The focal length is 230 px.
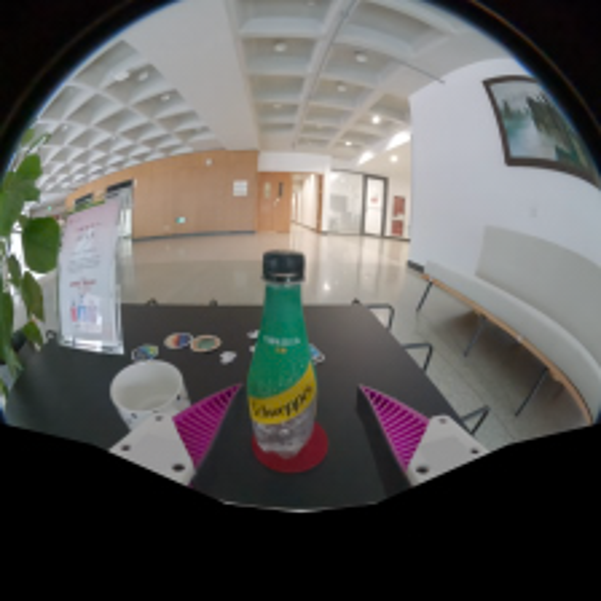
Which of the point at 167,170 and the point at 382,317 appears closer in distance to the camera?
the point at 382,317

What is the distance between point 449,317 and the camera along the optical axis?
5.189 ft

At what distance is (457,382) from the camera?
839 millimetres

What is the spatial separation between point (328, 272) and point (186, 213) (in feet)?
19.307

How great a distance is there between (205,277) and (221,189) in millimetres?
5188

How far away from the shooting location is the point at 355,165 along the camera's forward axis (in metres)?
6.105

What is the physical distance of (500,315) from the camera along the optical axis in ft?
2.667

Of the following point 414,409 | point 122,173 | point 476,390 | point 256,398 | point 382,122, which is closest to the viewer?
point 256,398

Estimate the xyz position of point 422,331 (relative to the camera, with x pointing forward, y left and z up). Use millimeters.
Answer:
(1368, -788, -204)

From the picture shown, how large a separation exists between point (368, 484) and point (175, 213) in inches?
314.48

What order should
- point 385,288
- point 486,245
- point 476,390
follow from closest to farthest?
point 476,390, point 486,245, point 385,288

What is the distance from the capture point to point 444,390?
797mm

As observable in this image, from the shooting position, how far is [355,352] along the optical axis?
426 millimetres

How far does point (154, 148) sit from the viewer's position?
449.5cm

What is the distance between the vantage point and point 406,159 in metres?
5.185

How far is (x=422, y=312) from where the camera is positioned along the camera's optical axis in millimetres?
1676

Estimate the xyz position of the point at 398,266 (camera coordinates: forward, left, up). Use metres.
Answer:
(3.417, -1.519, 0.513)

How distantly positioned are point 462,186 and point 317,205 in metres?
5.156

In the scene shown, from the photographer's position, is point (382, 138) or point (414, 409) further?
point (382, 138)

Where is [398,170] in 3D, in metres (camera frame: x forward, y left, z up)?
(5.757, -2.898, 3.846)

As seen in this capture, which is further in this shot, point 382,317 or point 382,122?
point 382,122

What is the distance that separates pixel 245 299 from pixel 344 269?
1.521 meters

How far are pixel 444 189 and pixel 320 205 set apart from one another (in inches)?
184.95
